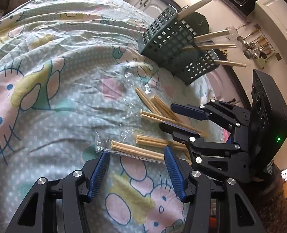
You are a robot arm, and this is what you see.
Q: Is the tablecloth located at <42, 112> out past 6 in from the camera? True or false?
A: false
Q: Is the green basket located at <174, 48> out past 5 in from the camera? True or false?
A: true
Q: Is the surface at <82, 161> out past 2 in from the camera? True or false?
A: true
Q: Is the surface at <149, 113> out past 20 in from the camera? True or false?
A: false
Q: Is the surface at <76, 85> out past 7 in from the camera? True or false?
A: false
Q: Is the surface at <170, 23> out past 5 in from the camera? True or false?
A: true
